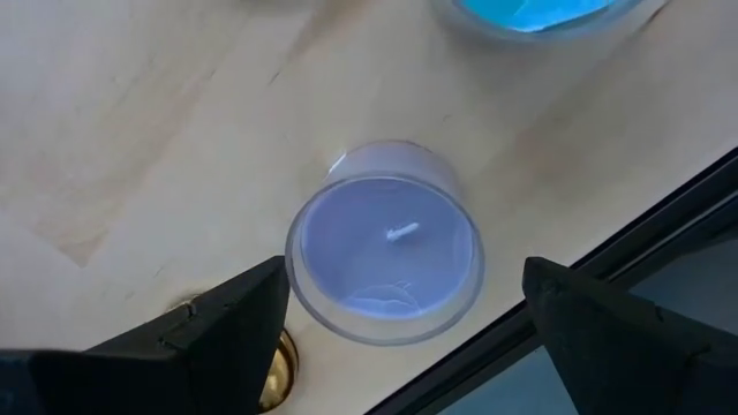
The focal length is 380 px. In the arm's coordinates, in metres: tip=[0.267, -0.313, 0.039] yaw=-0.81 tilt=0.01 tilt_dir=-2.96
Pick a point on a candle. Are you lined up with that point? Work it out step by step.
Candle: at (385, 257)
Going straight down, the gripper lands at: (403, 256)
Offset right in the picture ~ -0.006 m
Offset up in the picture ~ 0.000 m
Picture right, in the arm's axes = (cos(yaw), sin(yaw)) = (cos(-0.81), sin(-0.81)) = (0.689, -0.724)
Picture up, in the arm's axes = (-sin(yaw), cos(yaw)) = (0.724, 0.689)
Move = offset right * picture right + offset up * picture up = -0.006 * (0.689, -0.724) + 0.000 * (0.724, 0.689) = (-0.004, 0.004) m
New position = tip + move = (0.267, -0.313) + (-0.004, 0.004) = (0.263, -0.309) m
Length of the move = sqrt((-0.004)**2 + 0.004**2) = 0.006 m
Lined up (within 0.02 m)? 0.006 < 0.02, so yes
